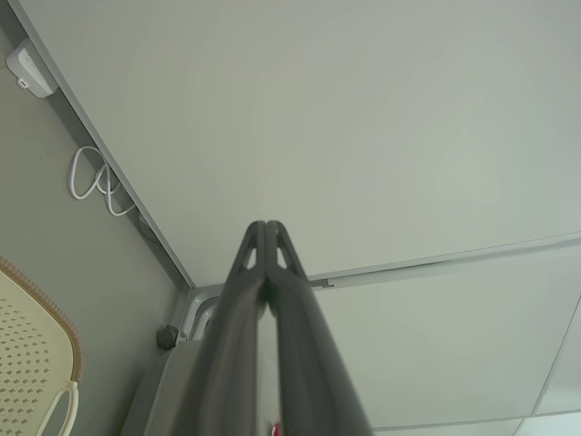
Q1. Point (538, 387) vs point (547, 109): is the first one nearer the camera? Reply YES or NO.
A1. NO

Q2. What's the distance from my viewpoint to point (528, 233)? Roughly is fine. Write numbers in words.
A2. eighty centimetres

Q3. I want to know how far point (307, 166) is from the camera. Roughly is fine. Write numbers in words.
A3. sixty-nine centimetres

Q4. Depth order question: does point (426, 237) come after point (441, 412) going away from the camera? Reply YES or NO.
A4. NO

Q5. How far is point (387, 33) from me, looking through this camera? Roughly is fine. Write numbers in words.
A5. fifty-two centimetres

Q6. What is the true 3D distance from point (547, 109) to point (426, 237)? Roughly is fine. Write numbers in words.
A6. thirty-eight centimetres

